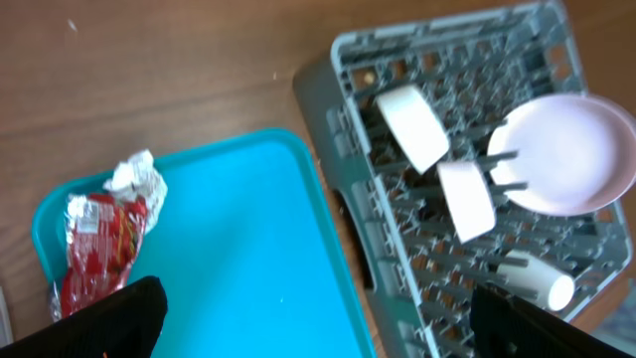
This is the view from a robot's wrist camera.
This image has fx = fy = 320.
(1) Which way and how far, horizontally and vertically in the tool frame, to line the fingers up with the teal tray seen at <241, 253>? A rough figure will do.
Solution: left 10 centimeters, then down 18 centimeters
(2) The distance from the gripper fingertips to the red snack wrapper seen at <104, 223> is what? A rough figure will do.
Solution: 30 centimeters
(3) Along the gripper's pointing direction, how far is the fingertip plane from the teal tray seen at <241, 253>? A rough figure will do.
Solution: 25 centimeters
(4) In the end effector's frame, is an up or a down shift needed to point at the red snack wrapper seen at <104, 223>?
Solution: down
